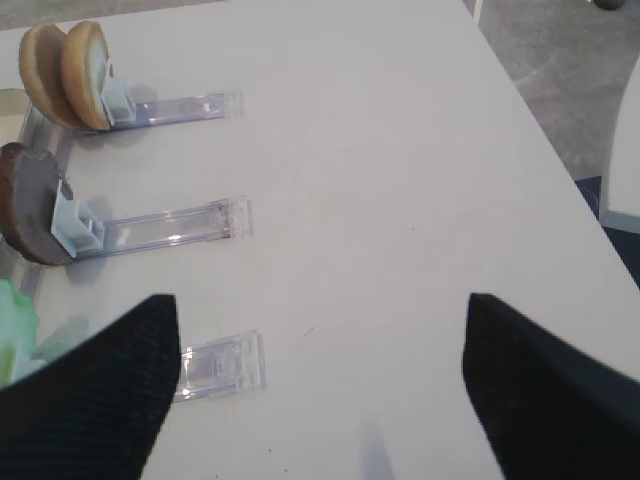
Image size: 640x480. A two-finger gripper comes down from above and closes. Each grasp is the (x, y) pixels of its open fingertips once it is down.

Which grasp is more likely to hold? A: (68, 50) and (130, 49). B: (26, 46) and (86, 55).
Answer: A

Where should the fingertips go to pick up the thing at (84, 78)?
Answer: [[57, 64], [125, 71]]

